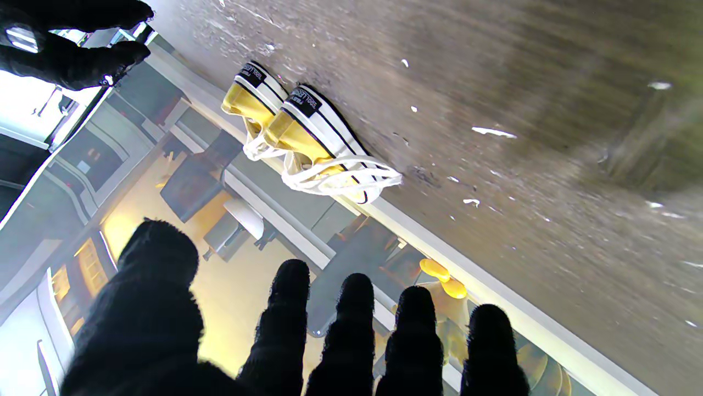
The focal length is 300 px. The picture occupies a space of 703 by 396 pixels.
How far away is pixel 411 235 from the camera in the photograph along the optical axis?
0.53 metres

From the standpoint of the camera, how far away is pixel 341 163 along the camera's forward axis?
1.037 feet

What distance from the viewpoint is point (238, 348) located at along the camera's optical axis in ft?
1.93

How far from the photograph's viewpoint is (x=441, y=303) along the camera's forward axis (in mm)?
491

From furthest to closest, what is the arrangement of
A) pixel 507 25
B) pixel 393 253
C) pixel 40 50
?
pixel 393 253, pixel 40 50, pixel 507 25

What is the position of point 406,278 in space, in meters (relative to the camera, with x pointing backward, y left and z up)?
(-0.520, -0.113, -0.113)

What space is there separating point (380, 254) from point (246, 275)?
28.7cm

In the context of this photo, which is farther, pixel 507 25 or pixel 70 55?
pixel 70 55

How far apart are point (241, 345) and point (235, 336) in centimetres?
2.2

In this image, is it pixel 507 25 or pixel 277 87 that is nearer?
pixel 507 25

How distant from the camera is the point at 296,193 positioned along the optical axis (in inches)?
25.63

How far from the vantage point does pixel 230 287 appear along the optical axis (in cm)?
63.2

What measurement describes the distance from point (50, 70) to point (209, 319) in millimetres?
525

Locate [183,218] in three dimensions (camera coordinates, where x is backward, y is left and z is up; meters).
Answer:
(-0.724, 0.380, -0.011)

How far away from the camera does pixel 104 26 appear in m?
0.25

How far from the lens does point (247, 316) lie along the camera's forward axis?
60.2 cm

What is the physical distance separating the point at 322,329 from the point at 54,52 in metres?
0.49

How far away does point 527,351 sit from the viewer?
1.470 ft

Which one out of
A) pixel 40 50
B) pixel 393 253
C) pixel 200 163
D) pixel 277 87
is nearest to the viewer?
pixel 40 50

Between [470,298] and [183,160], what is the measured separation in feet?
2.43

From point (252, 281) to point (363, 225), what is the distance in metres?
0.26

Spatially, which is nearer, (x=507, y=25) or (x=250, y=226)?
(x=507, y=25)

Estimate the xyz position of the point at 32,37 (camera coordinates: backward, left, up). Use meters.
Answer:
(-0.203, 0.214, 0.122)
